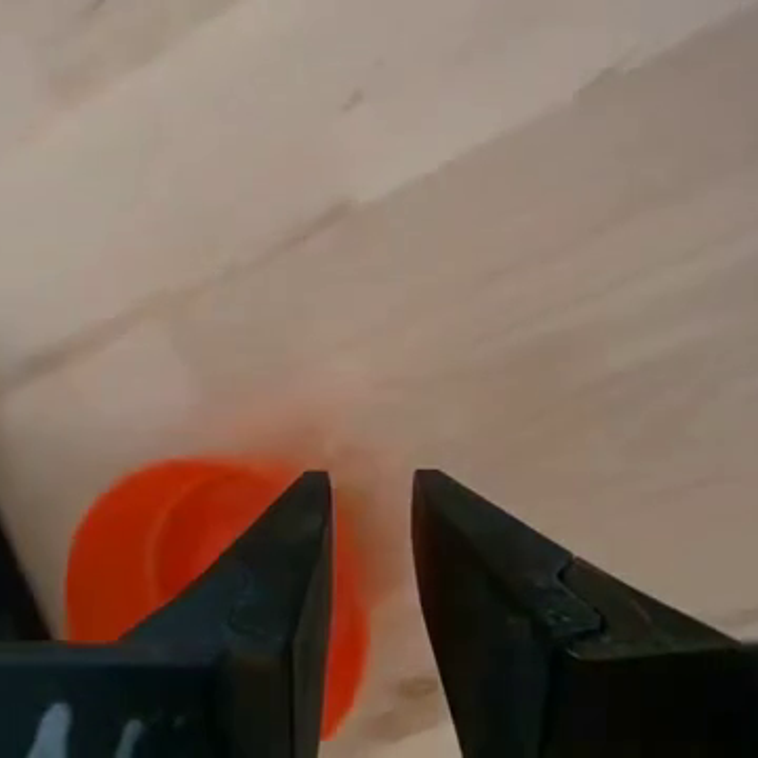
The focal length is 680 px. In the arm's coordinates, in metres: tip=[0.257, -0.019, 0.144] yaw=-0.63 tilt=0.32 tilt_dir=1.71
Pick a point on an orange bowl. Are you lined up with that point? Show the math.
Orange bowl: at (173, 552)
Going straight down, the gripper lands at: (428, 391)
Offset right in the image ≈ -0.099 m
Offset up in the image ≈ -0.066 m
Image right, in the arm's axes = (cos(yaw), sin(yaw)) = (cos(-0.63), sin(-0.63)) = (0.808, -0.589)
Image up, in the arm's axes = (-sin(yaw), cos(yaw)) = (0.589, 0.808)
Move = offset right * image right + offset up * image up = -0.099 * (0.808, -0.589) + (-0.066) * (0.589, 0.808) = (-0.119, 0.005) m
New position = tip + move = (0.257, -0.019) + (-0.119, 0.005) = (0.138, -0.014) m
Distance to move = sqrt((-0.119)^2 + 0.005^2) = 0.119 m
Lined up (within 0.02 m)? 0.119 >= 0.02, so no
